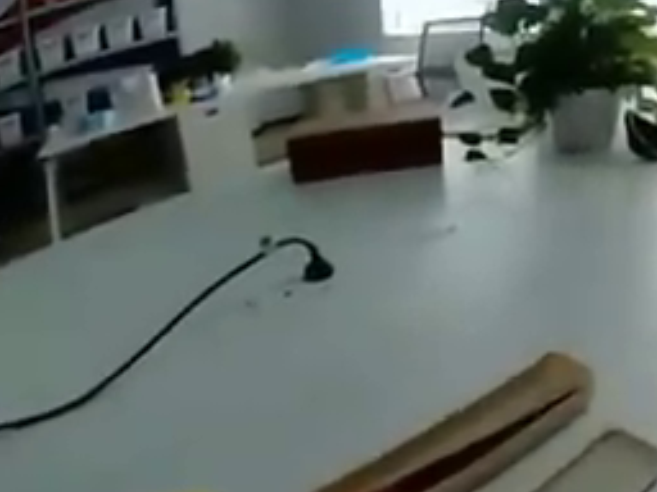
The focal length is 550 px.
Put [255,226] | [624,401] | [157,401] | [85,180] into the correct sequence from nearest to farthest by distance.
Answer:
[624,401] < [157,401] < [255,226] < [85,180]

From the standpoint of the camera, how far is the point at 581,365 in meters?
0.384

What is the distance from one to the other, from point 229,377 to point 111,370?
0.160 metres

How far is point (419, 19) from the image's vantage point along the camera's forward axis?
4089 mm

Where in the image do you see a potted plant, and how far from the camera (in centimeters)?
(578, 62), 90.0 centimeters

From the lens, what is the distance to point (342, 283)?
25.60 inches

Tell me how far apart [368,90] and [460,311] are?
312.8 centimetres

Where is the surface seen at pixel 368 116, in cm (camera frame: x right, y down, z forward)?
(7.5, -26.7, 110.4)

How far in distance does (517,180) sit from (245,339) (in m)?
0.552

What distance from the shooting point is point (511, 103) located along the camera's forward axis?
92.1cm

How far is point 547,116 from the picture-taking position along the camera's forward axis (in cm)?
97.7

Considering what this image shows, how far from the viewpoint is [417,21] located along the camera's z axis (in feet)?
13.525

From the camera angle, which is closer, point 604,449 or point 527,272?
point 604,449

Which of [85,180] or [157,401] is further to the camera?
[85,180]

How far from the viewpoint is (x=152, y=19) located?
5.273 m

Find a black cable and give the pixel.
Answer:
[129,357]

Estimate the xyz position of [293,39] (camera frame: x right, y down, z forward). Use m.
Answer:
(-0.504, -2.395, 6.099)

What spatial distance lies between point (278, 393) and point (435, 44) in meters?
3.214

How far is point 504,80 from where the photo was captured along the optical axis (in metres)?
0.936
